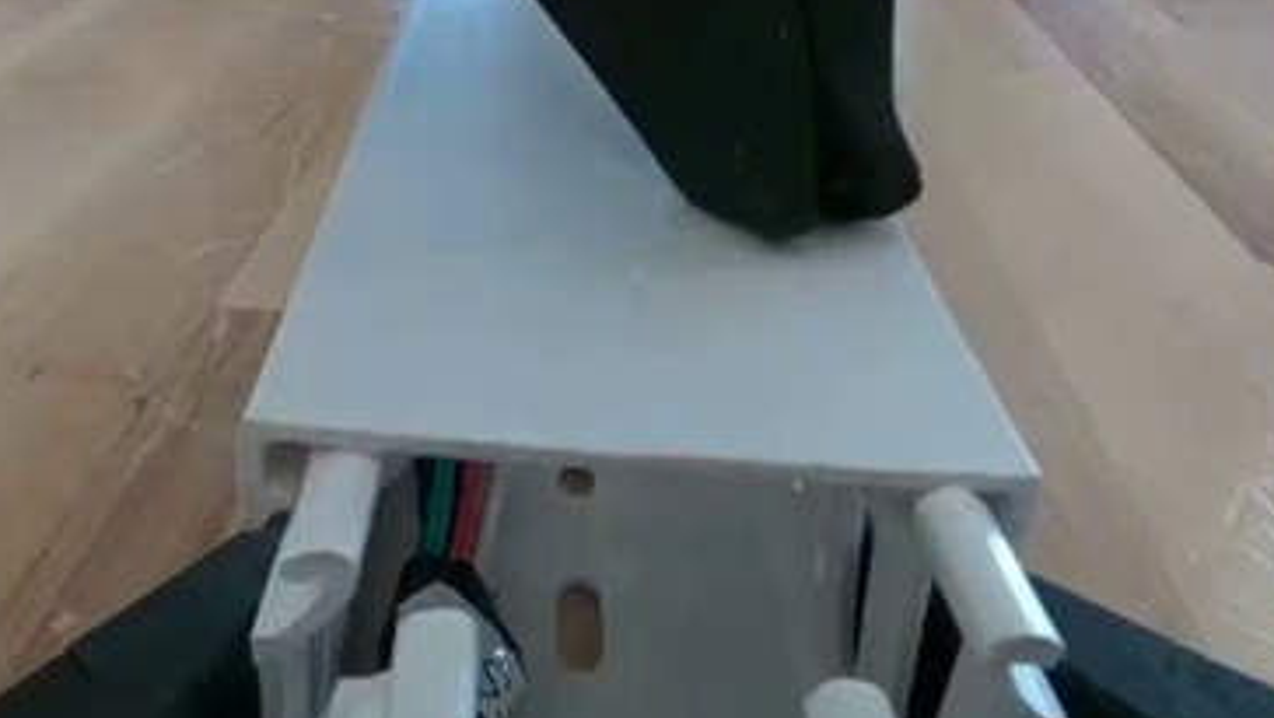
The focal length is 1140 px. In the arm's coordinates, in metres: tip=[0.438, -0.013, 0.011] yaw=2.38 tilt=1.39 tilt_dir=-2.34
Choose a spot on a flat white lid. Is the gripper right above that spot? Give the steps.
Flat white lid: at (589, 257)
Spot straight below the gripper: (596, 570)
Offset right in the picture ≈ -0.002 m
Offset up in the picture ≈ 0.006 m
Picture right, in the arm's axes = (cos(yaw), sin(yaw)) = (cos(2.38), sin(2.38)) = (-0.724, 0.690)
Picture up, in the arm's axes = (-sin(yaw), cos(yaw)) = (-0.690, -0.724)
Move = offset right × picture right + offset up × picture up = -0.002 × (-0.724, 0.690) + 0.006 × (-0.690, -0.724) = (-0.003, -0.006) m
Target = tip + move = (0.438, -0.013) + (-0.003, -0.006) = (0.435, -0.019) m
Length of the move = √((-0.003)² + (-0.006)²) = 0.007 m
Lined up (within 0.02 m)? 0.007 < 0.02, so yes
